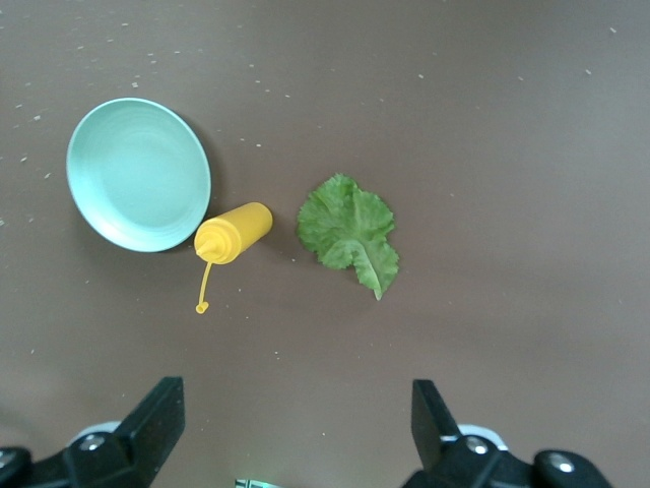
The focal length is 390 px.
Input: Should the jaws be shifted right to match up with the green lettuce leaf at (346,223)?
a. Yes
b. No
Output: a. Yes
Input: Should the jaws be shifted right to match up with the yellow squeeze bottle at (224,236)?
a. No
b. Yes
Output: a. No
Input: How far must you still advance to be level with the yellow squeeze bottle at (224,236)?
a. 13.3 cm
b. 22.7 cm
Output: b. 22.7 cm
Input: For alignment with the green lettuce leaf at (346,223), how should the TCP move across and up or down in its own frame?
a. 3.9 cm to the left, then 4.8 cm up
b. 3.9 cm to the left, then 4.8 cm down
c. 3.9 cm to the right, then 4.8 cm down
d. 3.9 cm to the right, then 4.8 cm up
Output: d. 3.9 cm to the right, then 4.8 cm up
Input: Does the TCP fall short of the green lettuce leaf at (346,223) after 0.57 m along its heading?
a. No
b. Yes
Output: a. No
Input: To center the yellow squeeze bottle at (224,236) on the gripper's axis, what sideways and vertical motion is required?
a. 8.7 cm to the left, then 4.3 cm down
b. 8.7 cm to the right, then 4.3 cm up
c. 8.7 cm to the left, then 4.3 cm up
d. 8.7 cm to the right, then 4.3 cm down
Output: c. 8.7 cm to the left, then 4.3 cm up
